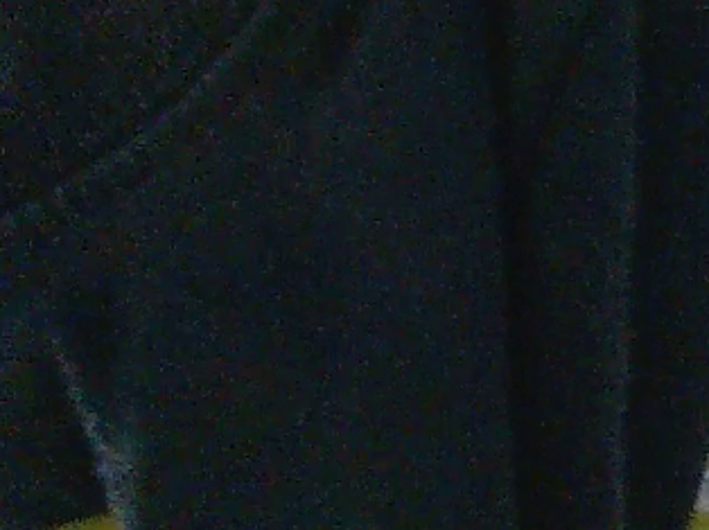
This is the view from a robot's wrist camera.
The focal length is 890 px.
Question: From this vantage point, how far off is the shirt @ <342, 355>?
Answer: Maybe 8.6 cm.

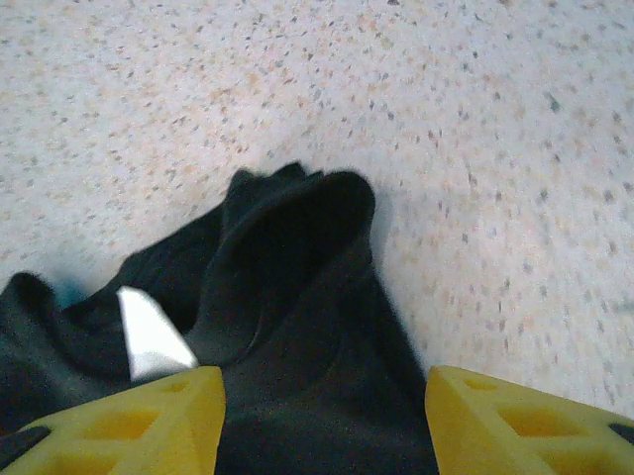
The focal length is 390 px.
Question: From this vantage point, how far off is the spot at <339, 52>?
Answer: Maybe 15.5 cm.

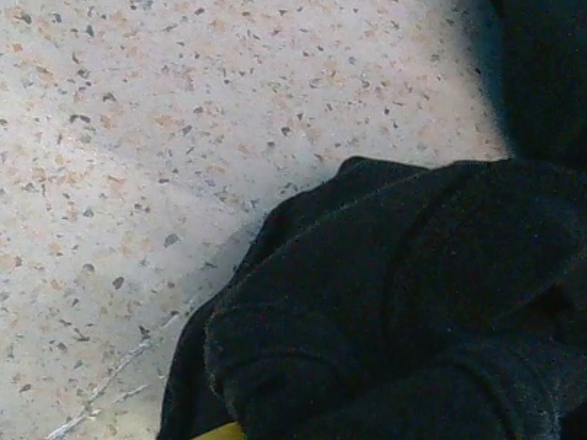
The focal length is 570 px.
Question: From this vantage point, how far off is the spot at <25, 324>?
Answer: Maybe 14.1 cm.

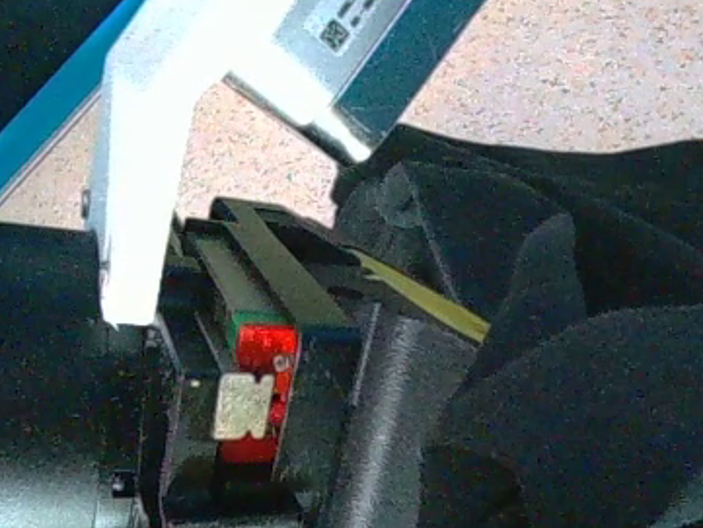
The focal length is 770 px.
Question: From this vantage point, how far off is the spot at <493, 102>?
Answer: Maybe 42.0 cm.

